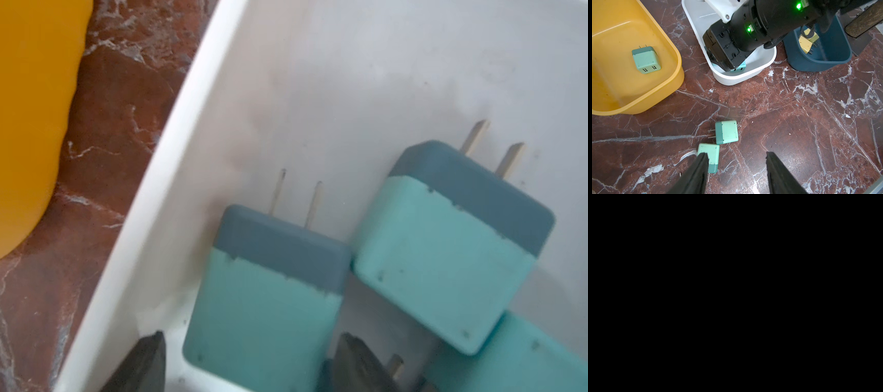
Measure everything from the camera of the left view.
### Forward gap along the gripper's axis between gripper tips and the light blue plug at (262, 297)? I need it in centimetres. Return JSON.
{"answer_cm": 1.1}

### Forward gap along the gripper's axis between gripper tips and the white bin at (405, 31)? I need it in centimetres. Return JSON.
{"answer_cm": 7.4}

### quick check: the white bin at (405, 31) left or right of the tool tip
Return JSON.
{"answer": "right"}

